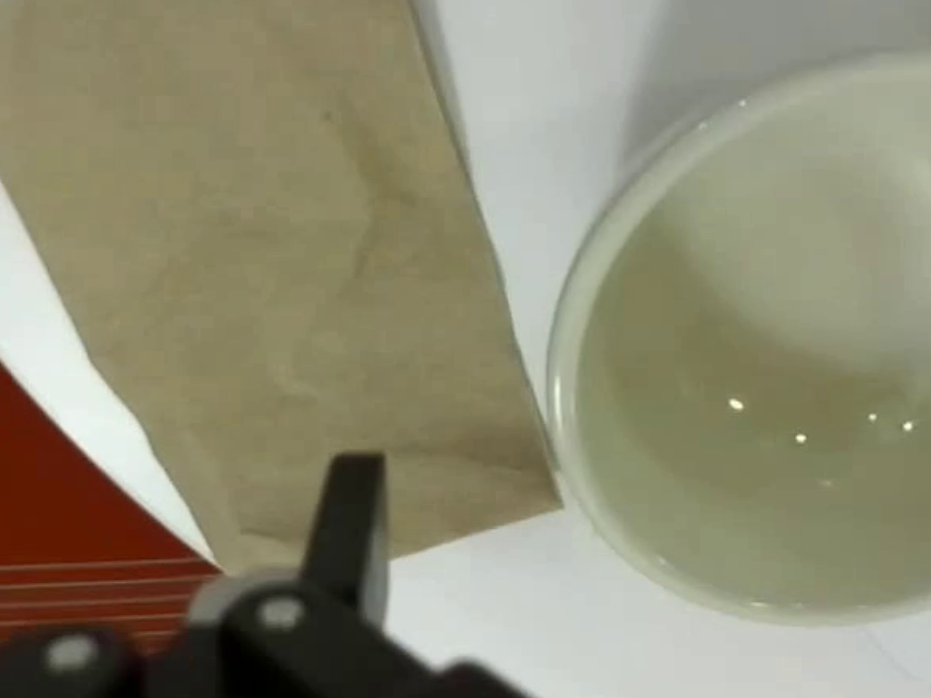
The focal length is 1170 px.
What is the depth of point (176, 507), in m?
0.319
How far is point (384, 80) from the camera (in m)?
0.260
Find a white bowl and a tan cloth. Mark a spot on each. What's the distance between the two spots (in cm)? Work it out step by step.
White bowl: at (877, 309), depth ≈ 29.8 cm
Tan cloth: at (196, 90), depth ≈ 25.9 cm
Offset across the image ≈ 17.1 cm
Depth offset = 29.8 - 25.9 = 3.9 cm
Straight-line distance = sqrt(offset across the image^2 + depth offset^2) = sqrt(17.1^2 + 3.9^2) = 17.5 cm
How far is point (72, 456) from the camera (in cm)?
58.5
